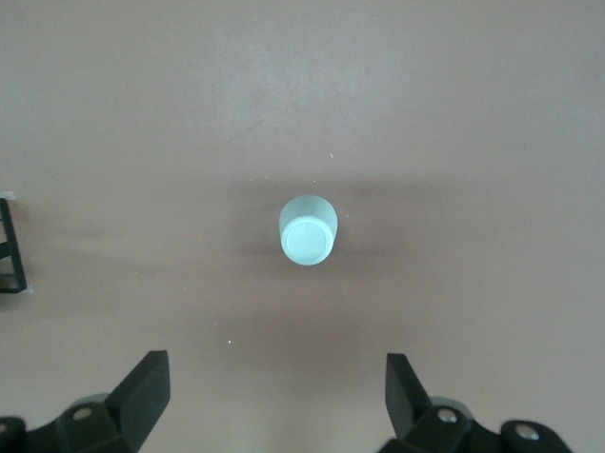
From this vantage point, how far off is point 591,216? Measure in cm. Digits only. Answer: 46.6
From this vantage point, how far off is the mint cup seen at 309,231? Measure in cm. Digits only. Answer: 39.7
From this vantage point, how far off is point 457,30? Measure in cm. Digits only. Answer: 41.6
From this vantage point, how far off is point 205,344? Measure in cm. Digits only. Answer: 53.3
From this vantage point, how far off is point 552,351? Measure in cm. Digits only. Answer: 51.8
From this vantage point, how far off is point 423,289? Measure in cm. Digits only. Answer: 50.0
